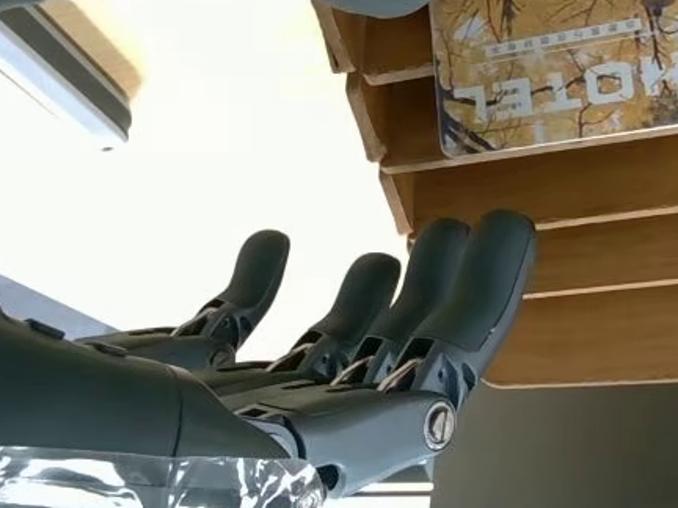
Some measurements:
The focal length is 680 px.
Give the depth of the spot at pixel (85,10) relative to the camera. Give it in millimetres. Format: JSON
Answer:
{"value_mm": 274}
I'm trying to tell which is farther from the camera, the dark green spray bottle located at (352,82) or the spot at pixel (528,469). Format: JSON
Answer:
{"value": null}
How far from the spot at pixel (647,204) is the spot at pixel (553,188)? Give it in millimetres. Format: JSON
Answer:
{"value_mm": 24}
How far does the camera sit from the card printed HOTEL located at (568,27)? Give it in millimetres. Format: JSON
Answer:
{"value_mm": 136}
